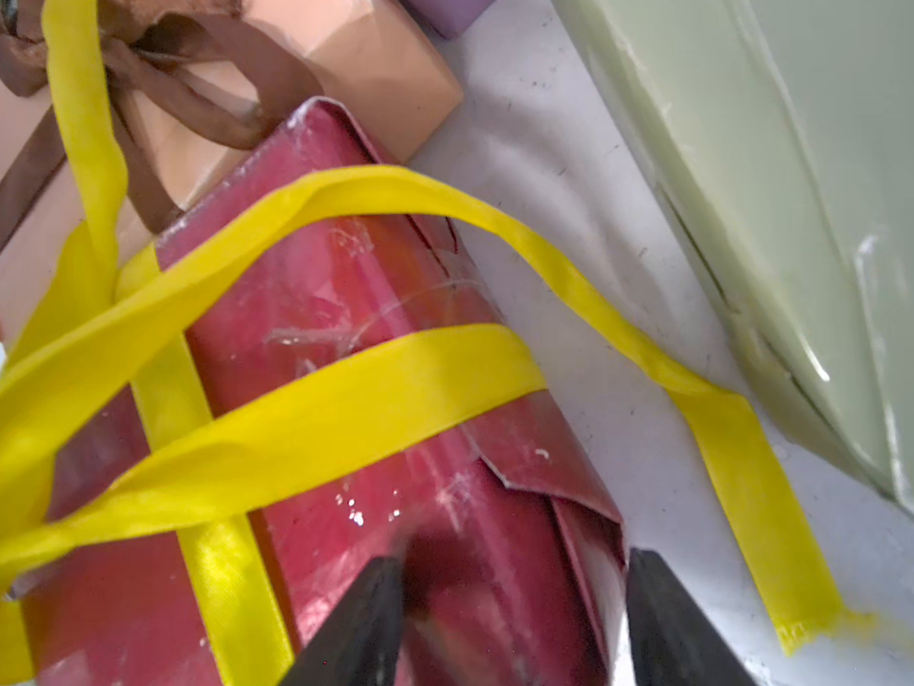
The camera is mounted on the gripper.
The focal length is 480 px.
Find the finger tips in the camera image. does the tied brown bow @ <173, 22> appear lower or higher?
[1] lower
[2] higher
2
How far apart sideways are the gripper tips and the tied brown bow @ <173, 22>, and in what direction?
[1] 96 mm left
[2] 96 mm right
1
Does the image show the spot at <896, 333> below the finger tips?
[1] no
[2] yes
1
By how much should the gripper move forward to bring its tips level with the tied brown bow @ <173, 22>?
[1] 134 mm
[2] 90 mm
2
